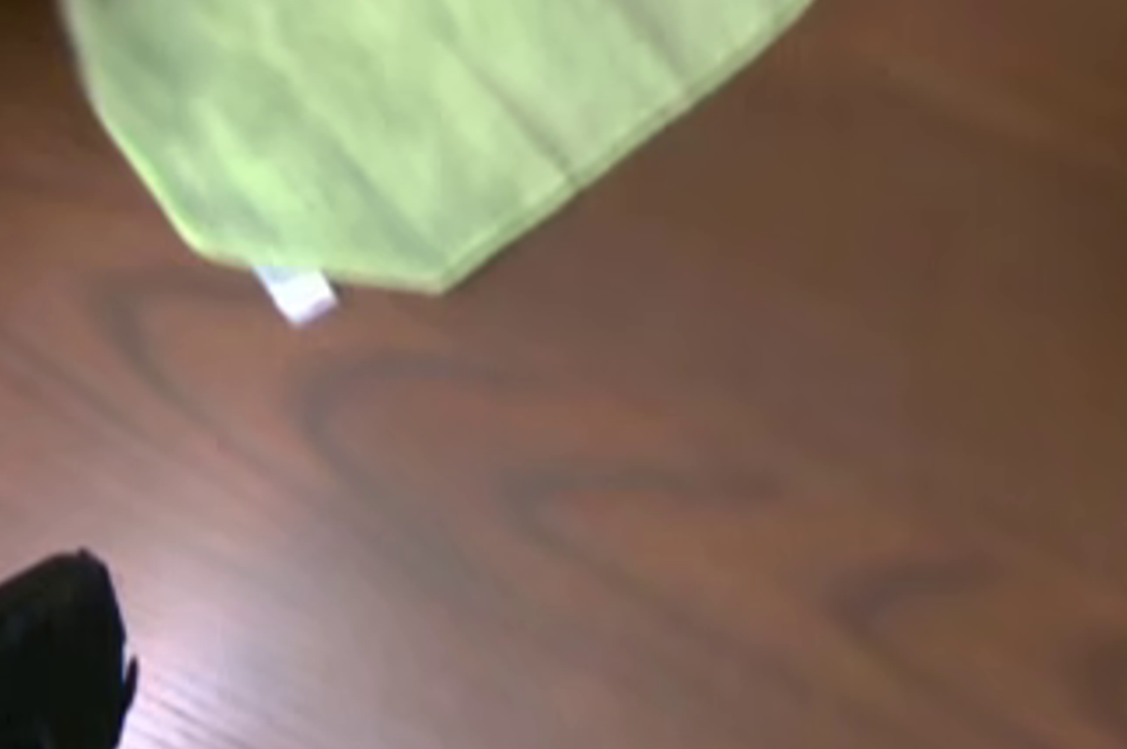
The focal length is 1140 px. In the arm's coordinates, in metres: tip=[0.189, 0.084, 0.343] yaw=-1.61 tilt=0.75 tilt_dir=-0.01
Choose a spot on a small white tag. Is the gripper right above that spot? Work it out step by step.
Small white tag: at (302, 295)
Where the gripper would land: (688, 605)
Error right in the picture ≈ -0.163 m
Error up in the picture ≈ 0.124 m
Picture right, in the arm's axes = (cos(yaw), sin(yaw)) = (cos(-1.61), sin(-1.61)) = (-0.039, -0.999)
Picture up, in the arm's axes = (-sin(yaw), cos(yaw)) = (0.999, -0.039)
Move = error right · picture right + error up · picture up = -0.163 · (-0.039, -0.999) + 0.124 · (0.999, -0.039) = (0.130, 0.158) m
Goal = tip + move = (0.189, 0.084) + (0.130, 0.158) = (0.319, 0.242) m
Length of the move = √(0.130² + 0.158²) = 0.205 m
Lined up (within 0.02 m)? 0.205 ≥ 0.02, so no
